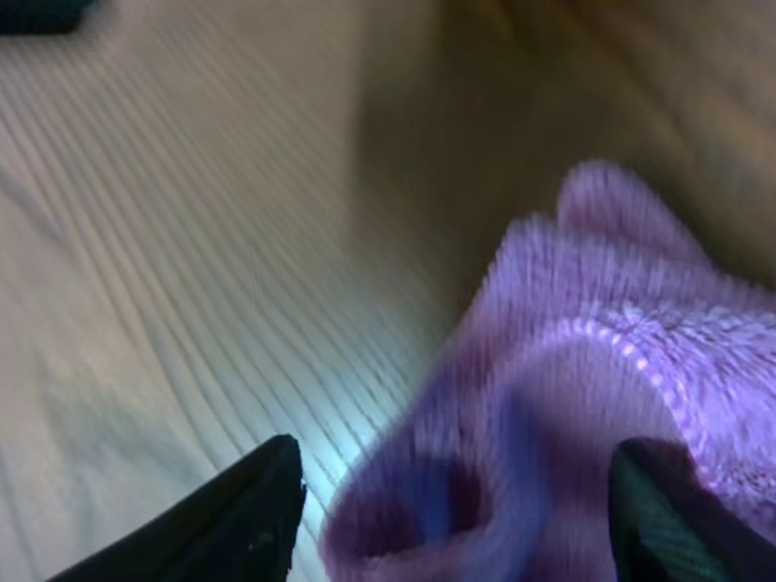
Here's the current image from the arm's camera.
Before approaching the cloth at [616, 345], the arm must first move 35 millimetres to the right and 14 millimetres up.
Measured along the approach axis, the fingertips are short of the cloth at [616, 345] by 25 millimetres.
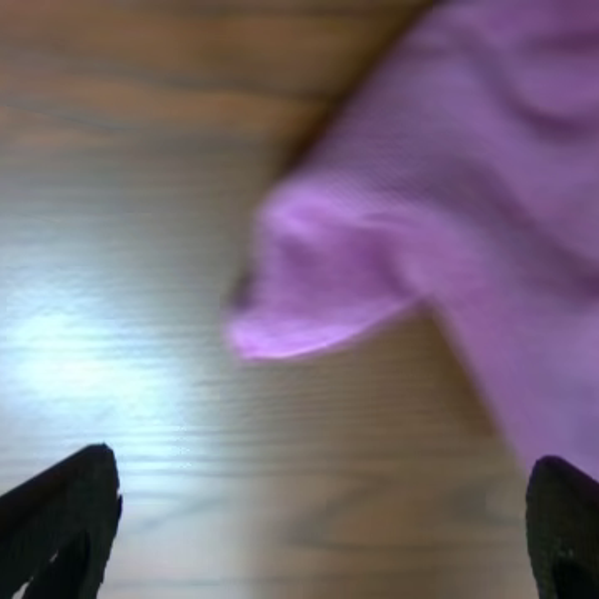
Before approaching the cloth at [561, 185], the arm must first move 106 millimetres to the right and 17 millimetres up.
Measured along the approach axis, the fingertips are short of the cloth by 168 millimetres.
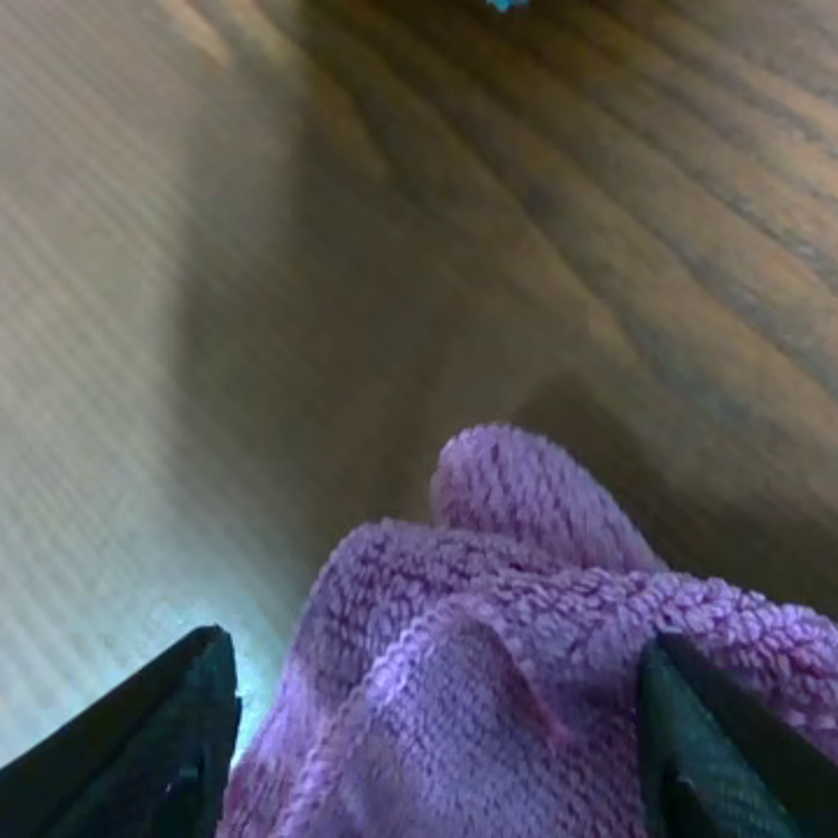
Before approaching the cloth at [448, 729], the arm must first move 2 millimetres to the right and 11 millimetres down.
